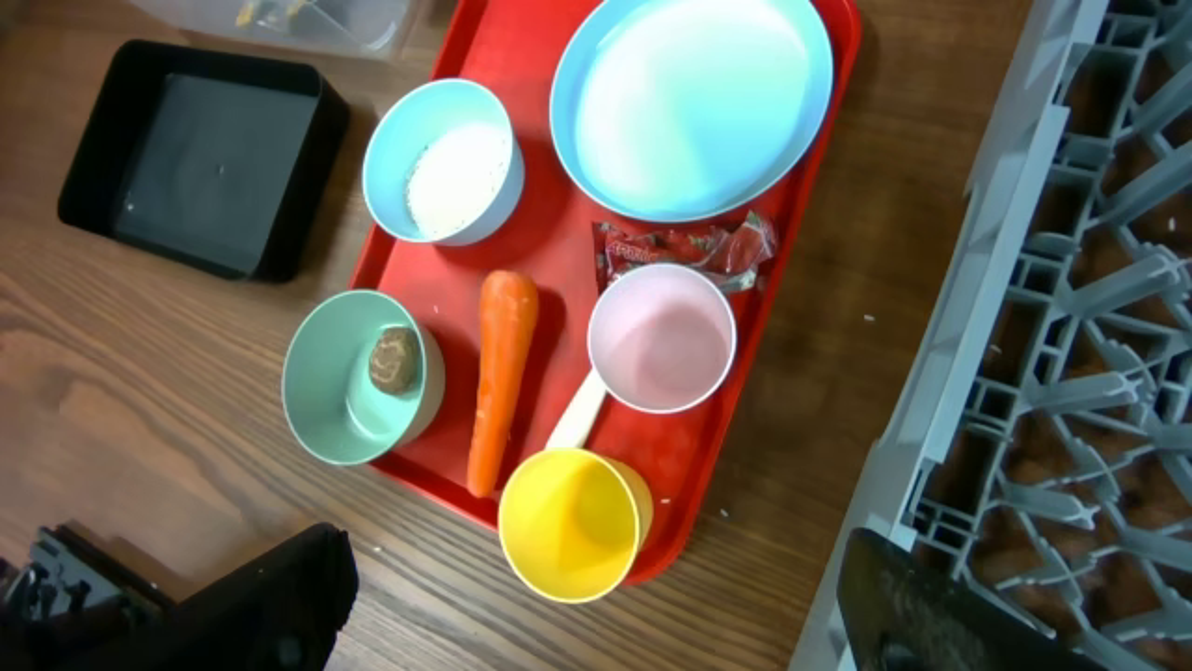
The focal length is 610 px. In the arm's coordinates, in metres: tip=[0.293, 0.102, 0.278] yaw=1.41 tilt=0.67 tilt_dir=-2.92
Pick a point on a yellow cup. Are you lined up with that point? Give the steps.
Yellow cup: pixel (578, 504)
Spot straight below the gripper: (725, 476)
Offset right in the picture ≈ -0.089 m
Offset up in the picture ≈ -0.019 m
Picture right, in the arm's axes = (cos(yaw), sin(yaw)) = (cos(1.41), sin(1.41)) = (0.160, 0.987)
Picture up, in the arm's axes = (-sin(yaw), cos(yaw)) = (-0.987, 0.160)
Move = offset right * picture right + offset up * picture up = -0.089 * (0.160, 0.987) + (-0.019) * (-0.987, 0.160) = (0.005, -0.091) m
New position = tip + move = (0.293, 0.102) + (0.005, -0.091) = (0.298, 0.011) m
Length of the move = sqrt(0.005^2 + (-0.091)^2) = 0.091 m
Lined up (within 0.02 m)? 0.091 >= 0.02, so no
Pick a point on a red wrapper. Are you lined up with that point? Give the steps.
Red wrapper: pixel (727, 252)
Spot straight below the gripper: (725, 476)
Offset right in the picture ≈ 0.008 m
Offset up in the picture ≈ 0.128 m
Picture right, in the arm's axes = (cos(yaw), sin(yaw)) = (cos(1.41), sin(1.41)) = (0.160, 0.987)
Picture up, in the arm's axes = (-sin(yaw), cos(yaw)) = (-0.987, 0.160)
Move = offset right * picture right + offset up * picture up = 0.008 * (0.160, 0.987) + 0.128 * (-0.987, 0.160) = (-0.125, 0.028) m
New position = tip + move = (0.293, 0.102) + (-0.125, 0.028) = (0.168, 0.130) m
Length of the move = sqrt((-0.125)^2 + 0.028^2) = 0.128 m
Lined up (within 0.02 m)? 0.128 >= 0.02, so no
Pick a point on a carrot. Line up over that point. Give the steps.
Carrot: pixel (507, 291)
Spot straight below the gripper: (725, 476)
Offset right in the picture ≈ -0.131 m
Offset up in the picture ≈ 0.114 m
Picture right, in the arm's axes = (cos(yaw), sin(yaw)) = (cos(1.41), sin(1.41)) = (0.160, 0.987)
Picture up, in the arm's axes = (-sin(yaw), cos(yaw)) = (-0.987, 0.160)
Move = offset right * picture right + offset up * picture up = -0.131 * (0.160, 0.987) + 0.114 * (-0.987, 0.160) = (-0.133, -0.111) m
New position = tip + move = (0.293, 0.102) + (-0.133, -0.111) = (0.160, -0.009) m
Length of the move = sqrt((-0.133)^2 + (-0.111)^2) = 0.173 m
Lined up already (within 0.02 m)? 0.173 >= 0.02, so no
